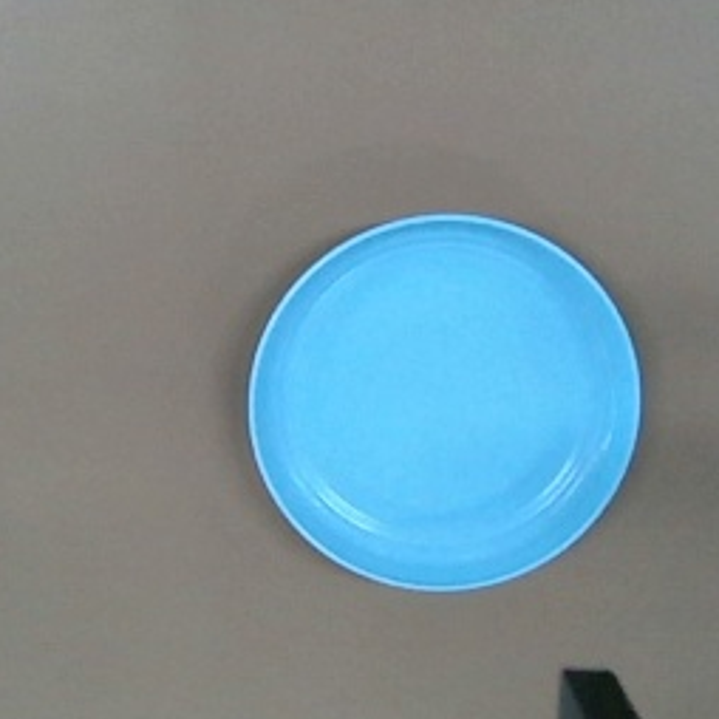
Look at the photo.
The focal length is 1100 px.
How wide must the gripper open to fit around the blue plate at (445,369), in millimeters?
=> 198
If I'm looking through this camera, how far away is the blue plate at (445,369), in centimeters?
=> 56.9
